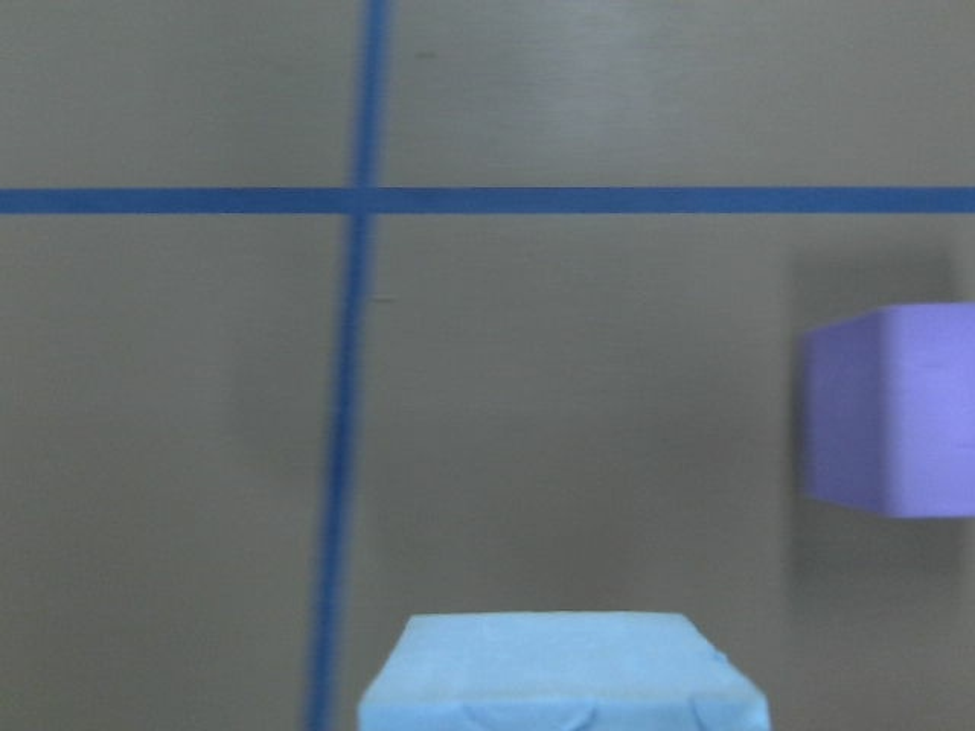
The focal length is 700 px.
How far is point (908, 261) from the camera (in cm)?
25.6
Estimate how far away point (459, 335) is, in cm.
25.3
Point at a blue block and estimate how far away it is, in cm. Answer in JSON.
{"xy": [559, 670], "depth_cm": 11.4}
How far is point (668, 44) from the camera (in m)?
0.260
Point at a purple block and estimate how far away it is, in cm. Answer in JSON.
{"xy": [888, 372], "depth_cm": 19.4}
